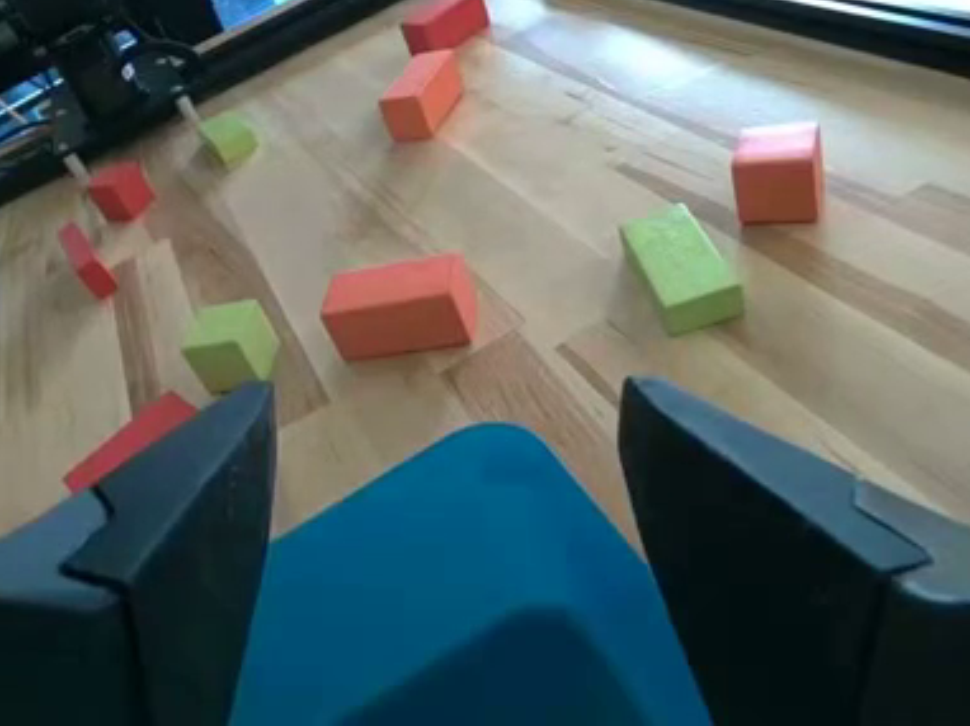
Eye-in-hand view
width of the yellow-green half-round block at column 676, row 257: 29 millimetres
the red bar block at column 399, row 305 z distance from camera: 348 millimetres
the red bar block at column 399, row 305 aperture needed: 38 millimetres
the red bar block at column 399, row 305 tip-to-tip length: 66 millimetres
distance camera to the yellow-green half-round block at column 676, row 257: 328 millimetres
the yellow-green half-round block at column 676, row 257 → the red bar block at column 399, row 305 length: 113 millimetres
